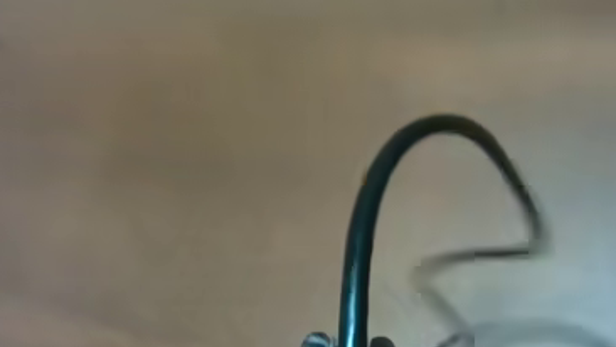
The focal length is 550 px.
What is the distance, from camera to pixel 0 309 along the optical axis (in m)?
0.714

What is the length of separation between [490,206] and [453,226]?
0.039 meters

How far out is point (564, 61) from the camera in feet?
1.689

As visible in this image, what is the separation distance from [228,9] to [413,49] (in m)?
0.228

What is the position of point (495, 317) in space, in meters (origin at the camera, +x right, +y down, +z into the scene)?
(0.160, 0.123, 0.453)

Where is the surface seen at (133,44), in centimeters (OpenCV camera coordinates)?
(-25.0, -18.7, 81.4)

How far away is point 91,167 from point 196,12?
0.812 feet

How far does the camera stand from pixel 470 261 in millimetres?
481

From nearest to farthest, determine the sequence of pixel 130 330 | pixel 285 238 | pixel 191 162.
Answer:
1. pixel 285 238
2. pixel 130 330
3. pixel 191 162

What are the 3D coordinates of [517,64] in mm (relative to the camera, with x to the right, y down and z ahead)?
(214, -111, 536)

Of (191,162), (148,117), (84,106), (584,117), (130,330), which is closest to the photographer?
(584,117)

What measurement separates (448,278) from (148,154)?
0.416m

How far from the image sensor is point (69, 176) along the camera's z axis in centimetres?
75.9

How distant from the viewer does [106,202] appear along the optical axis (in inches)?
27.95

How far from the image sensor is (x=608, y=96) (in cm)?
48.2

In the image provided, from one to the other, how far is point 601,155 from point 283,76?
36.9cm

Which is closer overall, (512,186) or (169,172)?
(512,186)

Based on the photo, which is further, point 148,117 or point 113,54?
point 113,54

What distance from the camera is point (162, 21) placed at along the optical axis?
0.731 meters

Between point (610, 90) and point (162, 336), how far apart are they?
1.680 feet

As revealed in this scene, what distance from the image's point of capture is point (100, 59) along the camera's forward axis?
0.836m

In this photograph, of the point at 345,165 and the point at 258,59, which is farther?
the point at 258,59

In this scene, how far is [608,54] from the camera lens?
497 mm
